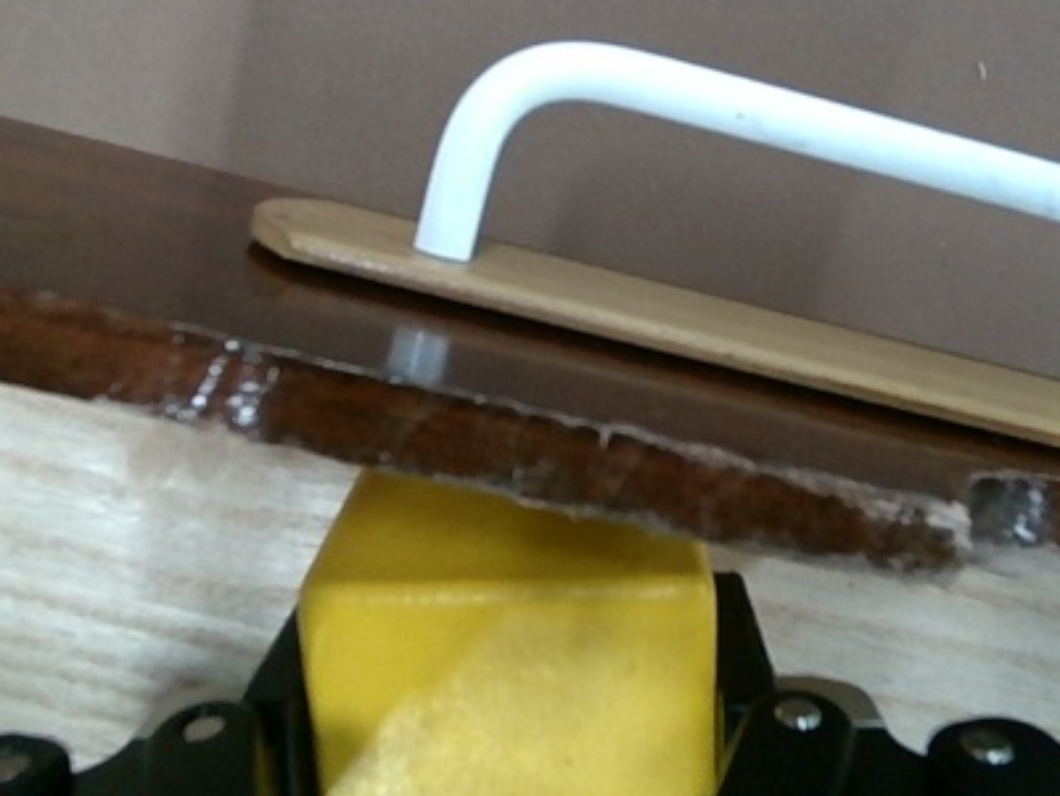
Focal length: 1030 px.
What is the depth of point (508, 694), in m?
0.128
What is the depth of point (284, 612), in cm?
17.2
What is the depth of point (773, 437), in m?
0.105
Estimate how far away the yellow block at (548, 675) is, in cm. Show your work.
Physical size ≈ 5.1 cm
Edge pixels: (302, 675), (715, 675)
Size in pixels = 715 - 302 = 413 px
Distance from the camera = focal length * physical size / size in pixels = 1030 * 5.1 / 413 = 12.7 cm
